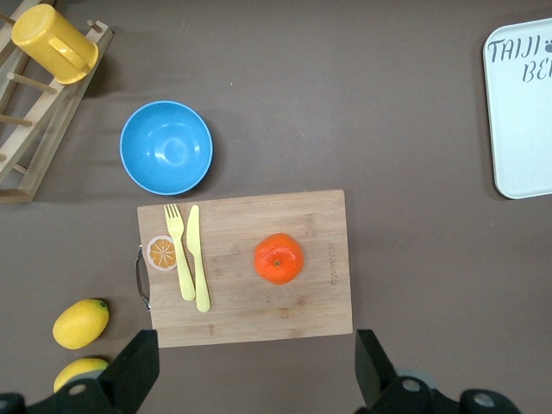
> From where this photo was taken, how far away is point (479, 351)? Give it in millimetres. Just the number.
559
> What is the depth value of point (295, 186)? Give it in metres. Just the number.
0.536
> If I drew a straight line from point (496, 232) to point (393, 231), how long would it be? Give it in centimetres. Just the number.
16.8
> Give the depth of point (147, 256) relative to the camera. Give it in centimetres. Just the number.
53.3
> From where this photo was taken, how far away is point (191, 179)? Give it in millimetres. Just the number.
505
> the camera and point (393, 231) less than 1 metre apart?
Yes
